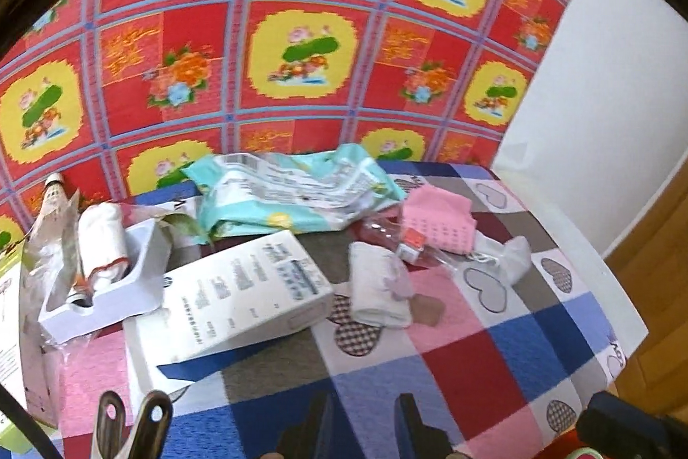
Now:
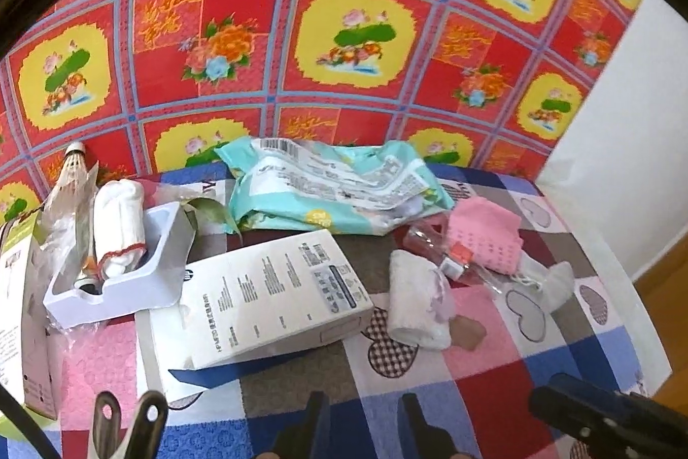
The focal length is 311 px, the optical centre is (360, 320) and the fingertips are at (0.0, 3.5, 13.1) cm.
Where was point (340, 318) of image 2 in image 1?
[304, 305]
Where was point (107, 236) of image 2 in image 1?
[93, 253]
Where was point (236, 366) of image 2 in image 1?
[217, 357]
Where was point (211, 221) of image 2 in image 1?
[184, 235]
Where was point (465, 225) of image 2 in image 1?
[418, 213]
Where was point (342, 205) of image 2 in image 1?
[300, 207]
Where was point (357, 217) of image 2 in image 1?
[315, 216]
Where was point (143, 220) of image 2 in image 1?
[124, 237]
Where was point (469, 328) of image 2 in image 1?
[428, 305]
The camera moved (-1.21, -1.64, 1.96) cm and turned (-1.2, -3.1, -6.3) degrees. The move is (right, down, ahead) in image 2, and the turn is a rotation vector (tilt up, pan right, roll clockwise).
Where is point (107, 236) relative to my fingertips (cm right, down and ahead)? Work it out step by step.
In image 1: (93, 253)
Lens distortion: too large to triangulate
Depth ≈ 14.2 cm
Right of the camera ≈ -16.0 cm
Down from the camera ≈ -5.3 cm
Offset = (right, down, depth) - fingertips = (-16.0, -5.3, 14.2) - (0.0, 3.5, 13.1) = (-16.0, -8.8, 1.1) cm
Would closing now pinch that exact spot? no
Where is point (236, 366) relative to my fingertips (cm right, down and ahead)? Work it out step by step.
In image 1: (217, 357)
Lens distortion: small
Without the rotation = (217, 357) rotated by (1.2, 3.1, 6.3) degrees = (234, 335)
Shift in y = 335 - 366 = -31 px
Pixels from centre = 335 - 320 = 15 px
Depth = (focal length * move down - pixels from centre * move ahead) / shift = (311 * (-1.64) - 15 * 1.96) / (-31) = (-510.04 - 29.4) / (-31) = -539.44 / (-31) = 17.4 cm
Right of the camera ≈ -7.4 cm
Down from the camera ≈ 2.7 cm
Offset = (right, down, depth) - fingertips = (-7.4, 2.7, 17.4) - (0.0, 3.5, 13.1) = (-7.4, -0.8, 4.3) cm
Would closing now pinch that exact spot? no
